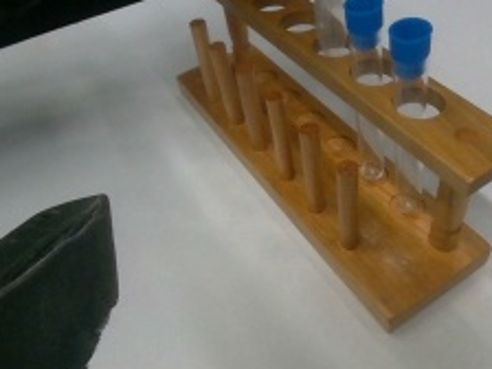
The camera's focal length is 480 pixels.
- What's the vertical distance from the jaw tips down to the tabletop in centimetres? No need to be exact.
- 13 centimetres.
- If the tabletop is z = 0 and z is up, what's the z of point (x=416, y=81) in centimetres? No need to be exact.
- 10 centimetres.
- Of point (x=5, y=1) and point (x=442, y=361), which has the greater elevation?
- Point (x=5, y=1).
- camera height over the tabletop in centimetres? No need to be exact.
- 22 centimetres.
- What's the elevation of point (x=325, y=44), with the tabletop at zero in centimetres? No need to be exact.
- 9 centimetres.
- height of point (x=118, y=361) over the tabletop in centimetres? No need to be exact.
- 0 centimetres.
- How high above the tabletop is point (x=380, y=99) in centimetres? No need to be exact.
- 9 centimetres.
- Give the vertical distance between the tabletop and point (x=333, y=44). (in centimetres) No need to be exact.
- 9 centimetres.
